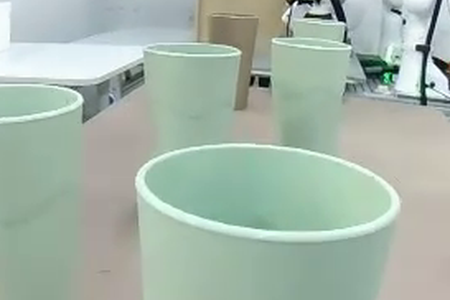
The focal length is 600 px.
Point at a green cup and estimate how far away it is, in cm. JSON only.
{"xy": [190, 78], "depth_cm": 49.6}
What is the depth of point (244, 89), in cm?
101.4
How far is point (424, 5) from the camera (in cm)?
204.0
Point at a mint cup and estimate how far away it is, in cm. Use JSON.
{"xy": [264, 236], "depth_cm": 16.2}
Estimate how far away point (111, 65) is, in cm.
146.8
